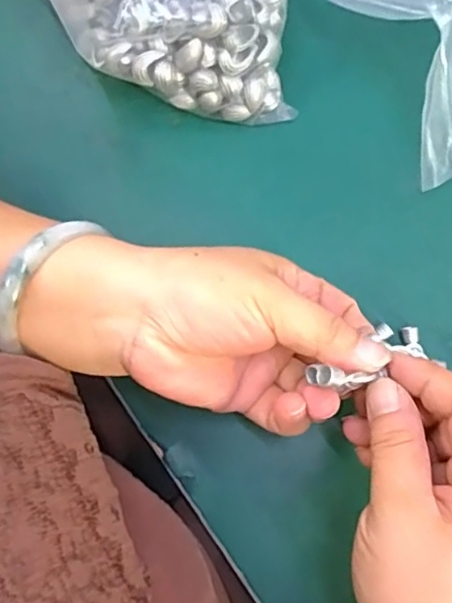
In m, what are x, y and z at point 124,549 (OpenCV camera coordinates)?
(-0.035, 0.089, 0.218)

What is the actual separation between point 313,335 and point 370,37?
21.0 cm

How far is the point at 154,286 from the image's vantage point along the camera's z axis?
9.18 inches

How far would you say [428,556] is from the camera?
19.3 cm

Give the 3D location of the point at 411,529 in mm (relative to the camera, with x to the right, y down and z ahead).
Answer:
(65, 78, 199)

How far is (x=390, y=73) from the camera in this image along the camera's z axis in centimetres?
33.5

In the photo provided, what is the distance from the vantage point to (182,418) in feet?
0.994

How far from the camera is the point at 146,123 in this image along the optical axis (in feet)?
1.117

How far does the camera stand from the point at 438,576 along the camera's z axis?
18.9 centimetres

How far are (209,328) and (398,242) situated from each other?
139mm

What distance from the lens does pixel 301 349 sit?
0.233m

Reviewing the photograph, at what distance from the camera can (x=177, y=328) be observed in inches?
9.06

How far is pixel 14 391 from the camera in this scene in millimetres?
217

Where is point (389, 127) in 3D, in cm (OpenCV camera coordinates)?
(9.4, -9.8, 32.7)
